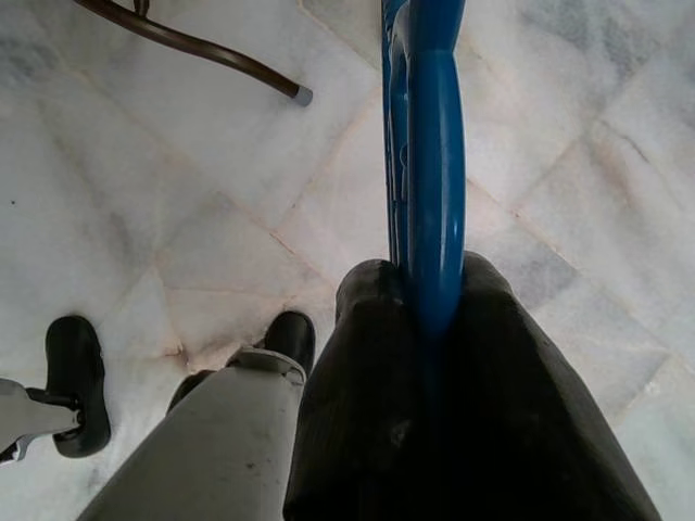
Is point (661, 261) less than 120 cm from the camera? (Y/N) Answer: Y
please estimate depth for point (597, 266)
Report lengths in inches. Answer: 26.0 in
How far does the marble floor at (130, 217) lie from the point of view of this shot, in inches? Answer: 24.9 in
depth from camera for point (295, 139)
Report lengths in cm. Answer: 64.1 cm
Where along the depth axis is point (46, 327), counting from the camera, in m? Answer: 0.629 m
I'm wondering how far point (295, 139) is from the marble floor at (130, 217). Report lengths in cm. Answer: 26.5 cm
